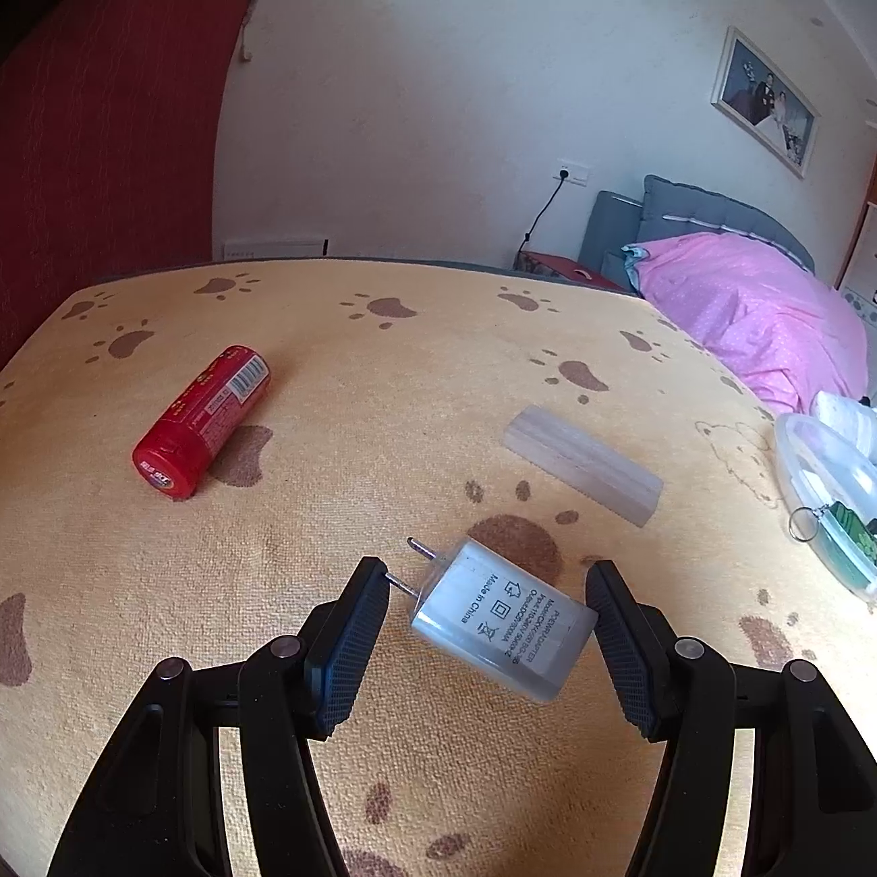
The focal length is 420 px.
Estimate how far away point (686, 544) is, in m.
0.208
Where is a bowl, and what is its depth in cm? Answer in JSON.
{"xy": [822, 446], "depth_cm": 34.1}
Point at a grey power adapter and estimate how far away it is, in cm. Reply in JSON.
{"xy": [505, 621], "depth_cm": 9.6}
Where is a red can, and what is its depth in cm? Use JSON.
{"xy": [205, 422], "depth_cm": 15.6}
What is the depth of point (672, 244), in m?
1.464
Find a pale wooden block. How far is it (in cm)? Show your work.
Location: (583, 464)
Edge pixels: (512, 419), (656, 506)
Apparent span = √((656 - 512)² + (506 - 419)²) = 168 px
Real span ≈ 9.1 cm
Depth = focal length · real span / apparent span = 420 · 9.1 / 168 = 22.8 cm
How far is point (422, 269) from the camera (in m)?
0.422
